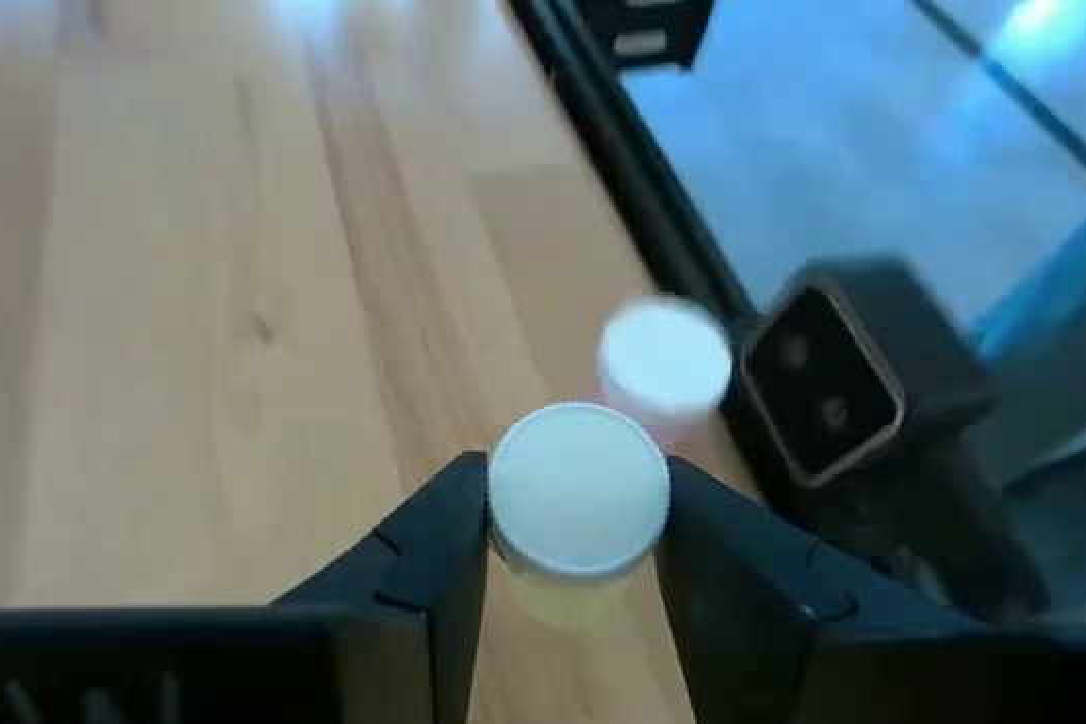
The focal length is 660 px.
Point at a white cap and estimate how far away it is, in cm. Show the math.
Position in the image: (577, 467)
Edge pixels: (579, 403), (579, 579)
Size in the image = 579 − 403 = 176 px
Physical size ≈ 2.7 cm
Depth = focal length × physical size ÷ size in the image = 660 × 2.7 ÷ 176 = 10.1 cm
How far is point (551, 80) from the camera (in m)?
0.290
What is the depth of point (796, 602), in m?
0.060
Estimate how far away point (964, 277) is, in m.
1.382
